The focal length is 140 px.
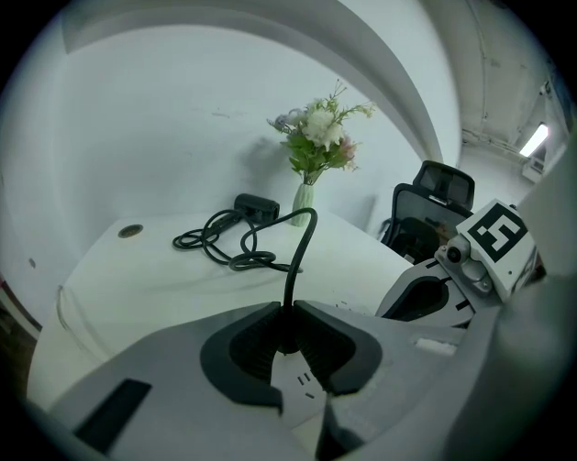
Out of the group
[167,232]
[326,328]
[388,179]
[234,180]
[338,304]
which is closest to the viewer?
[326,328]

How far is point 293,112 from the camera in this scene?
27.9 centimetres

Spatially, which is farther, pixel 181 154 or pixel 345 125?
pixel 345 125

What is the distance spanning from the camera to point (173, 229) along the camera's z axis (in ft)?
0.941

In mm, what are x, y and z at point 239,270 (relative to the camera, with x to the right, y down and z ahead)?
(-83, 69, 226)

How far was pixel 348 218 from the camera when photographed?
74.8 cm

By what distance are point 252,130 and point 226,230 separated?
0.297 meters

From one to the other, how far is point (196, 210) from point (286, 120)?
0.355m

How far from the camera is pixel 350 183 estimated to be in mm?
636

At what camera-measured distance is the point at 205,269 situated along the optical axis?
0.210m

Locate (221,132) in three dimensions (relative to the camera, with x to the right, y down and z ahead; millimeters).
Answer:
(-185, -271, 313)

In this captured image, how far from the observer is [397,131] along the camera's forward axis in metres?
0.635

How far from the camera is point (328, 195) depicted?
23.76 inches

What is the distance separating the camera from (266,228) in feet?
1.231

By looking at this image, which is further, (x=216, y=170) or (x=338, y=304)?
(x=216, y=170)

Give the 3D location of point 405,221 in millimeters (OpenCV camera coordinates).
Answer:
(706, -55, 695)

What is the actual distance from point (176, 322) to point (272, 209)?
0.306 m

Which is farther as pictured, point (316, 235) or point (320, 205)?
point (320, 205)

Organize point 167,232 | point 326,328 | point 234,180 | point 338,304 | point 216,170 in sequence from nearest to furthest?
point 326,328 → point 338,304 → point 167,232 → point 216,170 → point 234,180

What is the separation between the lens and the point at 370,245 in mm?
399

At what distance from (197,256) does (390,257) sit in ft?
1.593

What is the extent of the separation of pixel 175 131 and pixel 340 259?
1.750ft

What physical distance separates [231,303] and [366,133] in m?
0.821
